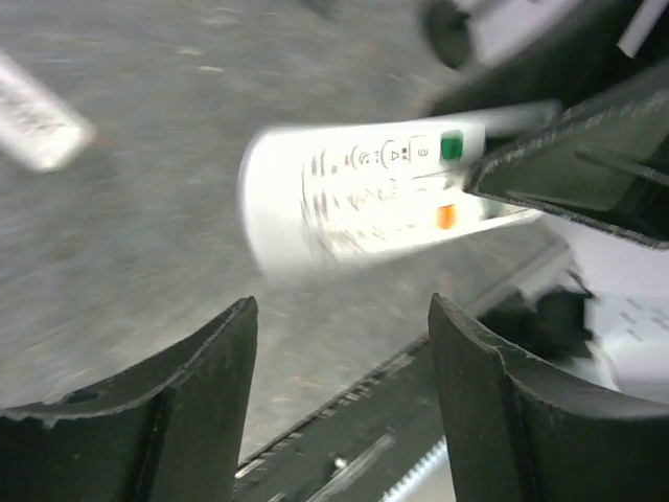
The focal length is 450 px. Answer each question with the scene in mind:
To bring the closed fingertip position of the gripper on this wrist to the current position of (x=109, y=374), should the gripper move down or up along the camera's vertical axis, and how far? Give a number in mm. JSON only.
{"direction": "down", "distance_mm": 75}

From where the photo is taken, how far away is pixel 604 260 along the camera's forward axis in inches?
30.45

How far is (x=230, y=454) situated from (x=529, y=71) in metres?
0.175

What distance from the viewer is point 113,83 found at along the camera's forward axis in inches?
15.33

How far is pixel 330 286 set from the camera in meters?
0.482

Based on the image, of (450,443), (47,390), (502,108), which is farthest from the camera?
(47,390)

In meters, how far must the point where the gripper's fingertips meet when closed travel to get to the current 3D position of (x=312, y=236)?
0.026

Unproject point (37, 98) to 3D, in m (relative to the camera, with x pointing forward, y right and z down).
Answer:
(0.338, -0.220, -0.113)

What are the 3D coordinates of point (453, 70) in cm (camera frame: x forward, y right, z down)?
(69.5, 18.6, -28.2)

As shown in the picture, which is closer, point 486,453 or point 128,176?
point 486,453

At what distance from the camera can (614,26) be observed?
17.4 centimetres

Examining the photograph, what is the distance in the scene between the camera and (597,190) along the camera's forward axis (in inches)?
6.27

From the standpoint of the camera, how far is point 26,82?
1.113 feet

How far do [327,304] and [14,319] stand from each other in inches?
10.51

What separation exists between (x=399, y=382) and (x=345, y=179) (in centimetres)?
40.6

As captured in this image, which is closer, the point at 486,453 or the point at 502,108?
the point at 486,453

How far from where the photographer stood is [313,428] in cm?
43.5

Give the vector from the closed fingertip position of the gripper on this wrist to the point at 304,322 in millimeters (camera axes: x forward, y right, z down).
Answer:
(306, -32, 52)

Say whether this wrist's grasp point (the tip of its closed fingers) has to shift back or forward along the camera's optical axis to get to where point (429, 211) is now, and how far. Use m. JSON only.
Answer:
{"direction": "forward", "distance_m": 0.019}

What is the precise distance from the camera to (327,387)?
0.455 m

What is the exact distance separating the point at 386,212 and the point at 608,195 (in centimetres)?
8.3

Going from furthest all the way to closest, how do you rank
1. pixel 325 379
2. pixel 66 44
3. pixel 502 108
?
pixel 325 379 → pixel 66 44 → pixel 502 108

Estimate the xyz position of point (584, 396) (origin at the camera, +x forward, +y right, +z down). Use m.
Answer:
(0.071, 0.040, 0.023)

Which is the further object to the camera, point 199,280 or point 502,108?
point 199,280

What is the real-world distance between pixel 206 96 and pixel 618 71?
36.1 cm

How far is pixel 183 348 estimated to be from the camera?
0.332ft

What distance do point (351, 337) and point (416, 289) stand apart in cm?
11.9
